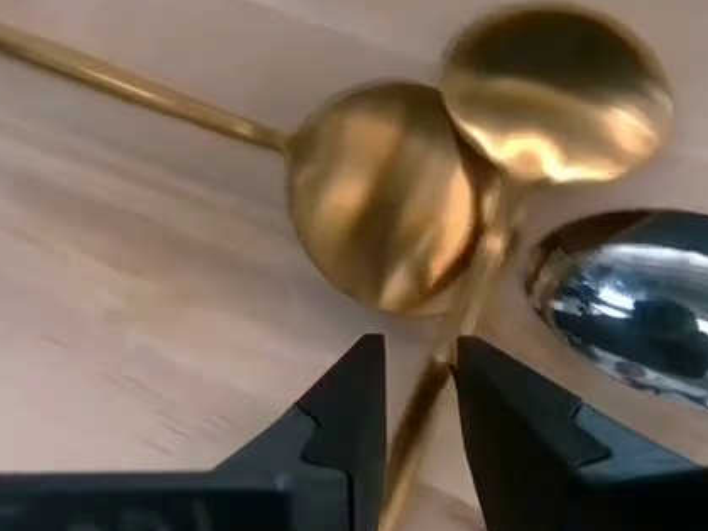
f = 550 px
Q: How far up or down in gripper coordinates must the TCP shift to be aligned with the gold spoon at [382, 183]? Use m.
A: In the end effector's frame, the vertical correction needed to align with the gold spoon at [382, 183] is 0.029 m up.
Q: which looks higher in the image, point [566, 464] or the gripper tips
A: The gripper tips are higher in the image.
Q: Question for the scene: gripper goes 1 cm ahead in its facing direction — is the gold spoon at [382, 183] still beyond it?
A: yes
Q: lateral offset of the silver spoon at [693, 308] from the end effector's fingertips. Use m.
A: Lining my fingers up with the silver spoon at [693, 308] takes a sideways move of 0.055 m right.
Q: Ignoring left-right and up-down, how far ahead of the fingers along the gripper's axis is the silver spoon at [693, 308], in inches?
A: The axial distance from the jaws to the silver spoon at [693, 308] is 0.2 in.
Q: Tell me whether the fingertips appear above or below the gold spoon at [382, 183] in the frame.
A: The fingertips appear below the gold spoon at [382, 183] in the frame.
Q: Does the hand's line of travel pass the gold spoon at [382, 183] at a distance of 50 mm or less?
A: yes
